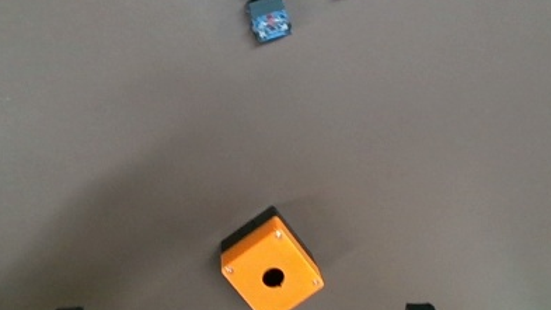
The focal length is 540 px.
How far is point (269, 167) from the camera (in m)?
0.570
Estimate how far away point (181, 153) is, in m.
0.557
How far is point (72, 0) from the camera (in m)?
0.513
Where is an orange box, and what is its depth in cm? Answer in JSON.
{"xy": [269, 268], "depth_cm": 53.7}
